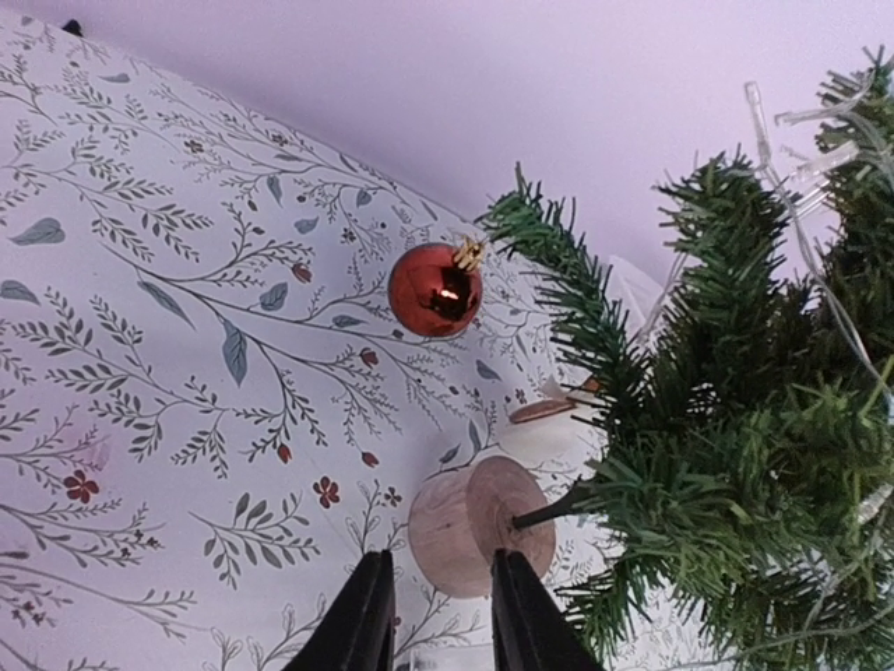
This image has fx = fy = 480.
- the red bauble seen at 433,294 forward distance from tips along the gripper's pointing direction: 13.7 centimetres.
